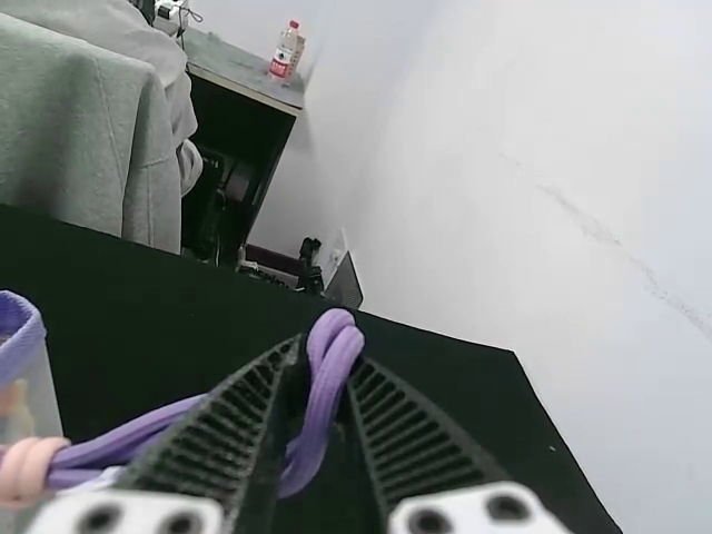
Range to the dark side desk at (x=239, y=111), in mm? A rough figure will do. Say it as you would aloud.
One thousand nine hundred eight millimetres
What is the depth value of point (x=109, y=513), in mm? A rough figure will do. Say it as you would aloud.
Seventy-four millimetres
depth of the pale wall at (x=501, y=167)
I need it in mm. A rough figure will do. Say it as you would aloud.
One thousand fifty millimetres
What's the camera depth reading for point (x=124, y=76), in mm? A rough figure will do. Say it as you would aloud.
Six hundred fifteen millimetres
Depth reading at point (x=474, y=195), in mm? A rough figure will do. Say it as you would aloud.
One thousand one hundred nineteen millimetres
Is point (x=583, y=198) less than 2000 millimetres away from where the picture was taken?
Yes
